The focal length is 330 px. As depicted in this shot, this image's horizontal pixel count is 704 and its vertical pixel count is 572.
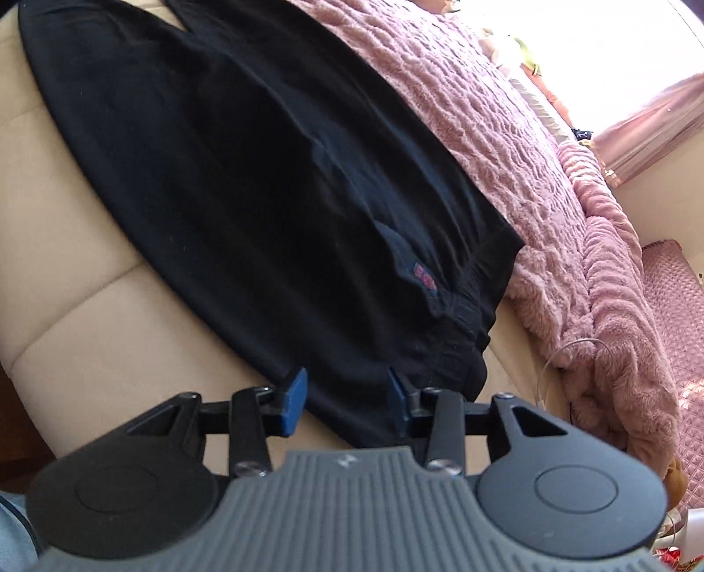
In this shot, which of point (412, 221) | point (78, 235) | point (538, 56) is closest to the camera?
point (78, 235)

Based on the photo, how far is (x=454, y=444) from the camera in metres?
0.07

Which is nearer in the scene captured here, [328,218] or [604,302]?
[328,218]

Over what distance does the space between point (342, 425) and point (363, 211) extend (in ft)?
0.53

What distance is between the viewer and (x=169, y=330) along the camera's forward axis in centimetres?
17.5

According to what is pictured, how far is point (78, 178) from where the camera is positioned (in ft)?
0.54

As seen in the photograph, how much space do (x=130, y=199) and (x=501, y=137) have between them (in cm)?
74.2

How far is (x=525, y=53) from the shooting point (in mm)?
1659

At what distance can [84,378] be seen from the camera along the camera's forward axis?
0.13 m

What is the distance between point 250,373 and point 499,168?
1.648 ft

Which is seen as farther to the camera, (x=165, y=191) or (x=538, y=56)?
(x=538, y=56)

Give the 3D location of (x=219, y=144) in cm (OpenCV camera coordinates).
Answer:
(-10.4, -12.2, 23.3)

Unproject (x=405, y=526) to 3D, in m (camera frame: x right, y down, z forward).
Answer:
(0.009, 0.036, 0.042)

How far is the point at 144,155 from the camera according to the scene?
0.651 ft

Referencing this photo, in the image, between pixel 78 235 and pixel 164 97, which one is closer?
pixel 78 235

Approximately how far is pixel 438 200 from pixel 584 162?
153.6cm

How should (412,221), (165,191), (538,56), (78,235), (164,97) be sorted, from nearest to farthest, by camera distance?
(78,235) < (165,191) < (164,97) < (412,221) < (538,56)

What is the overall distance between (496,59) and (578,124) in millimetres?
923

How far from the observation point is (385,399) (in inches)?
8.79

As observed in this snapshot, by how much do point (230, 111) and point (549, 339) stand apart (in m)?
0.45

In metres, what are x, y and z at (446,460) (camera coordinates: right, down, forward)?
(0.020, 0.034, 0.060)

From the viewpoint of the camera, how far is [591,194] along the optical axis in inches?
43.88

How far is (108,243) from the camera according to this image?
0.553ft
